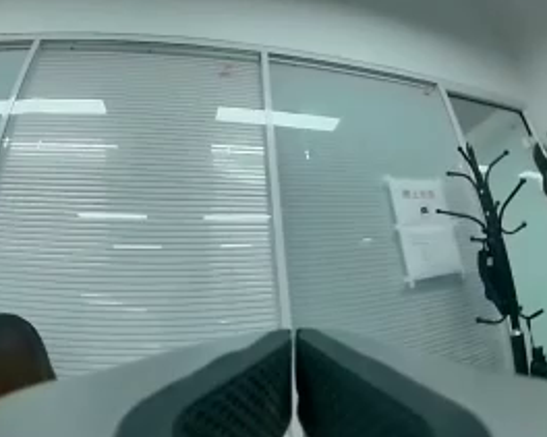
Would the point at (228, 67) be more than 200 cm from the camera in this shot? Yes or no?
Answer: no
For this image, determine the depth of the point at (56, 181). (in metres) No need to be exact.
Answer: 0.97 m
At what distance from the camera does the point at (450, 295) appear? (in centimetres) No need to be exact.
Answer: 122 cm
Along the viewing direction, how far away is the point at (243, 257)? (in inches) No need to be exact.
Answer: 42 in
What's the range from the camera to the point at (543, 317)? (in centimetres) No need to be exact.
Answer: 139 cm
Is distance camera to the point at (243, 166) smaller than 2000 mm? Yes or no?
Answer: yes
